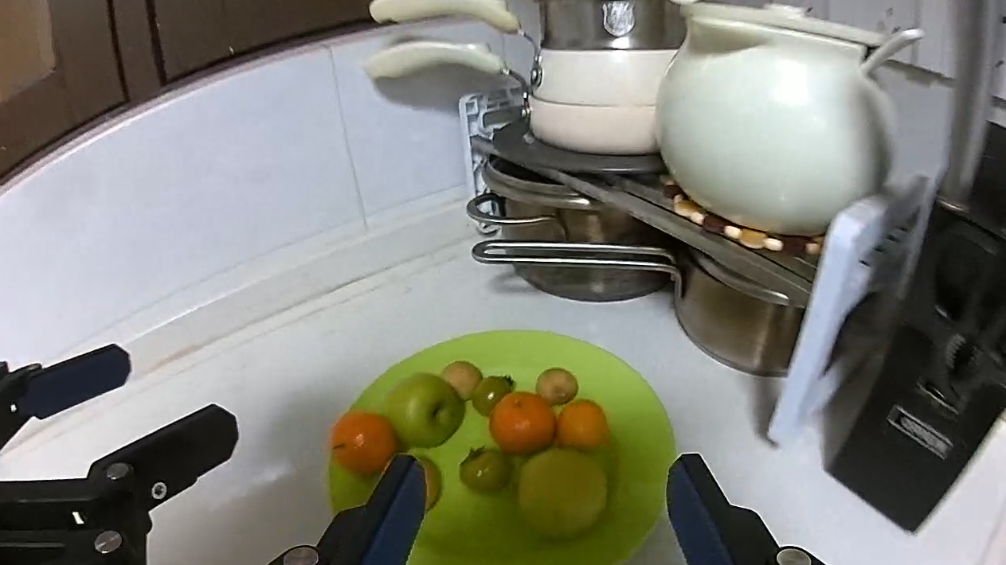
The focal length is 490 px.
Query: The green apple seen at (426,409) doesn't move. Which direction in the frame, up or down, does the green plate seen at (479,560) have to travel to reach it?
Result: Up.
Query: Is the green apple broader than 8.2 cm? (Y/N)
Result: N.
